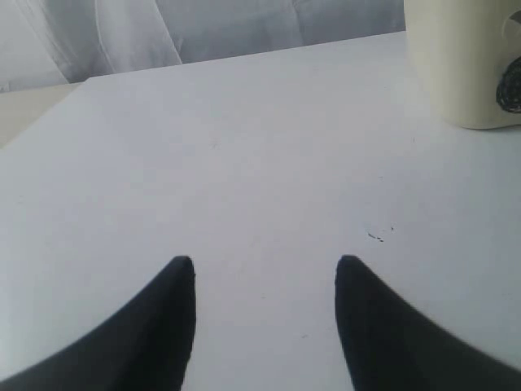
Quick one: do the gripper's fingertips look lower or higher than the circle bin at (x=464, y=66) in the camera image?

lower

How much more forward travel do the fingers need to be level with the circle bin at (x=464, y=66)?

26.7 cm

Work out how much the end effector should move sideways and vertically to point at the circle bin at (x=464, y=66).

right 17.9 cm, up 3.8 cm

